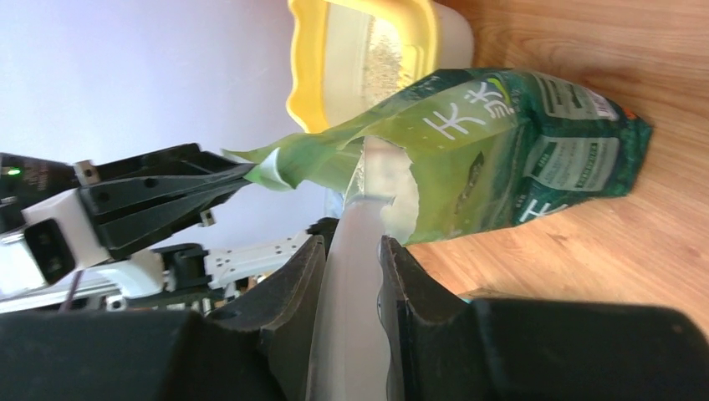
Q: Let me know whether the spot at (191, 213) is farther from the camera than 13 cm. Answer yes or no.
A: Yes
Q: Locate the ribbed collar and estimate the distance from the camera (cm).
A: Not found
